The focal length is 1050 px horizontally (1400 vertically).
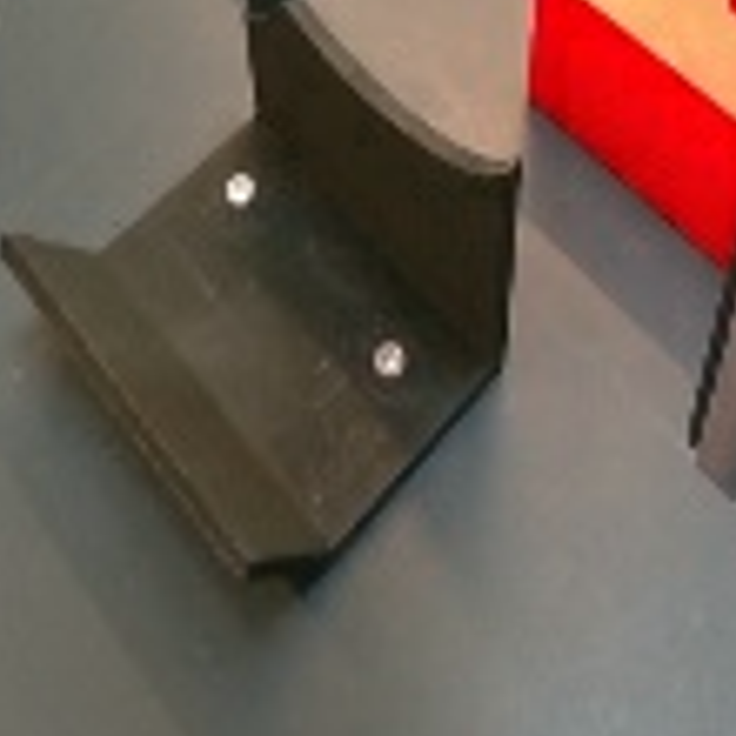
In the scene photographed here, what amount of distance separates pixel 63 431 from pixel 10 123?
0.11 metres

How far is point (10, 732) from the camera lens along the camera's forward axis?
300mm

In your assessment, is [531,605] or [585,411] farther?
[585,411]

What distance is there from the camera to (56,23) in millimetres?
423

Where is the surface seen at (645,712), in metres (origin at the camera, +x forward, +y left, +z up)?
(0.291, -0.079, -0.073)

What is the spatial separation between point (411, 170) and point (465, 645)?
4.24 inches

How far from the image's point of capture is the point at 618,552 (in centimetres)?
31.3

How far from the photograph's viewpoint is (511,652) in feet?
0.99

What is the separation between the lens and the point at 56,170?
0.39 metres

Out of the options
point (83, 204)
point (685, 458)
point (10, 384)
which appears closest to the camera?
point (685, 458)

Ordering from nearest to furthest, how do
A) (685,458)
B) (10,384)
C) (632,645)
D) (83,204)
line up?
(632,645), (685,458), (10,384), (83,204)

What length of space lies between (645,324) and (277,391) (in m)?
0.12

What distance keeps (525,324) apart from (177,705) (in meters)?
0.14

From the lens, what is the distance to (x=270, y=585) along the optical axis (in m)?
0.32

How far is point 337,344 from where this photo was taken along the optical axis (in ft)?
1.12

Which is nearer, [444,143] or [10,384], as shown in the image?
[444,143]

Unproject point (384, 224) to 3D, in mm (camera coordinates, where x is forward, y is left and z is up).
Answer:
(348, -6, 36)

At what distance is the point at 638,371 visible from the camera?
0.34 meters

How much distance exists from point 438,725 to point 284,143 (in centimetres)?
16.9

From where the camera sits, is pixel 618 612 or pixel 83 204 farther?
pixel 83 204

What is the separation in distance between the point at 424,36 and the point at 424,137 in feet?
0.37

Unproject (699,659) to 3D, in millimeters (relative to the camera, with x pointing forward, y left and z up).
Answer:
(297, -96, -64)

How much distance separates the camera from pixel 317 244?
36.1cm
